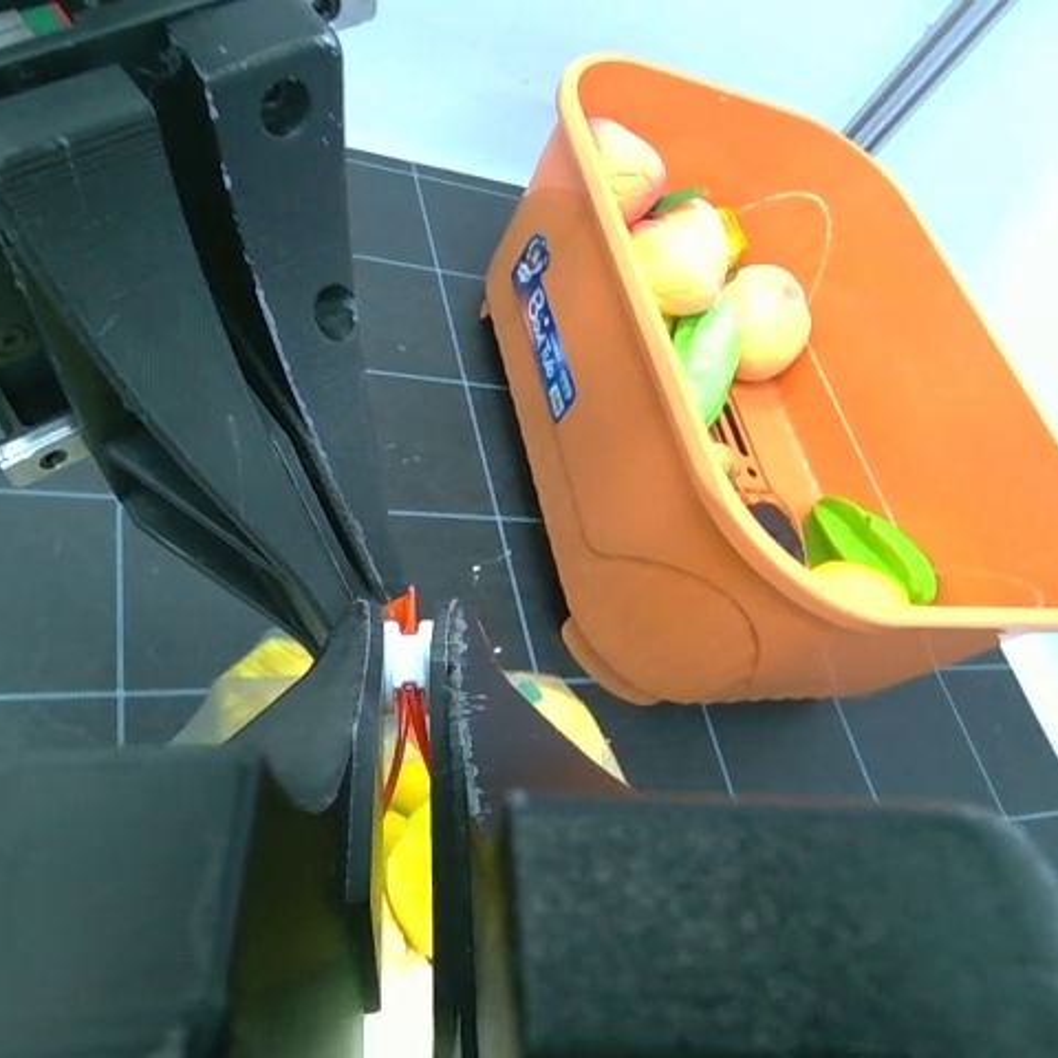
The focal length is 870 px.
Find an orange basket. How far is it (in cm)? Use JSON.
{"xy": [904, 417], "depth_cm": 56.0}
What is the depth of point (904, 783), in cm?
53.3
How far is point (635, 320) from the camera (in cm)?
39.9
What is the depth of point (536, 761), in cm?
8.9
